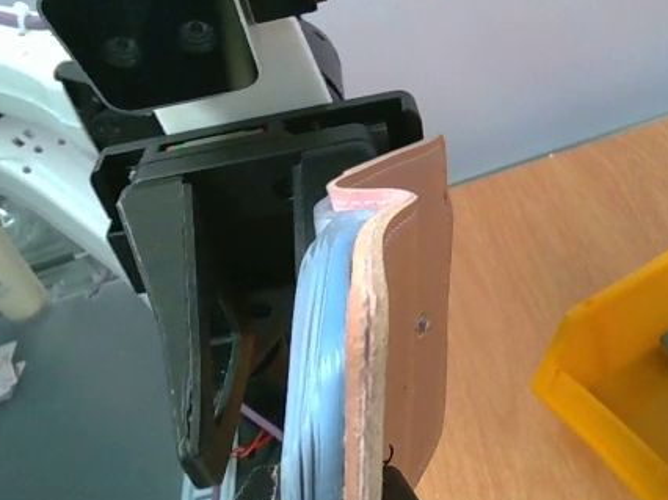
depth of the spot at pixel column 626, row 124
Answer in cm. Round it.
Roughly 74 centimetres.

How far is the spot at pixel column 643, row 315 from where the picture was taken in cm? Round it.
Roughly 44 centimetres.

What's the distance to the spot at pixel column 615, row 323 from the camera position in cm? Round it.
Roughly 43 centimetres.

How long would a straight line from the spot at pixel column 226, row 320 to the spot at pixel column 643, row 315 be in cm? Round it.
Roughly 36 centimetres.

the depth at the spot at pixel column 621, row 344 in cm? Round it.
Roughly 44 centimetres.

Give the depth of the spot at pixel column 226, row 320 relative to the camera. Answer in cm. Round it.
Roughly 18 centimetres.

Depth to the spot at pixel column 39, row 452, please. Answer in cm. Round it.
Roughly 60 centimetres.

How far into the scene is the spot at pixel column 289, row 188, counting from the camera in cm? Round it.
Roughly 18 centimetres.

